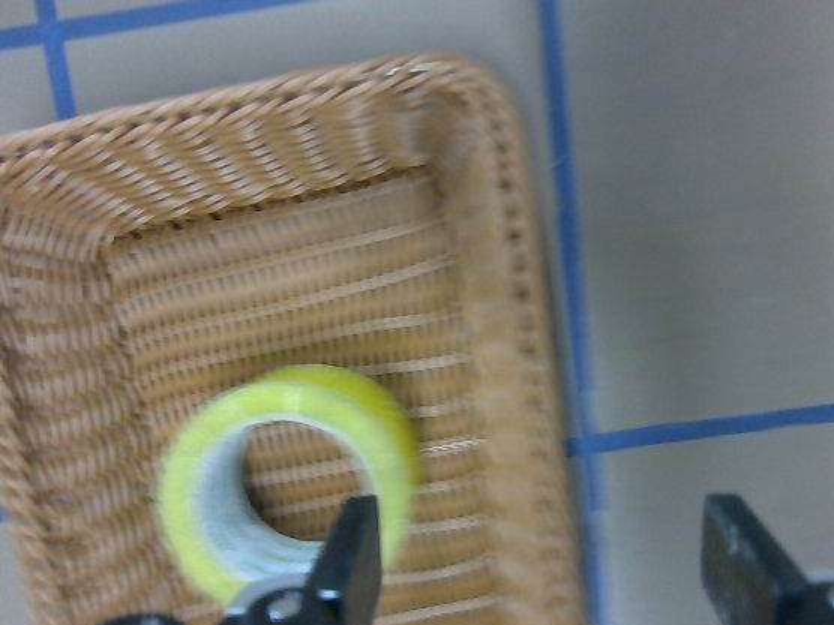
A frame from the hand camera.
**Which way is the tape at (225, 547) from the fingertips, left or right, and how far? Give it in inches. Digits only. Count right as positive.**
-6

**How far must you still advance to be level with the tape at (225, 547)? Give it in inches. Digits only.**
6

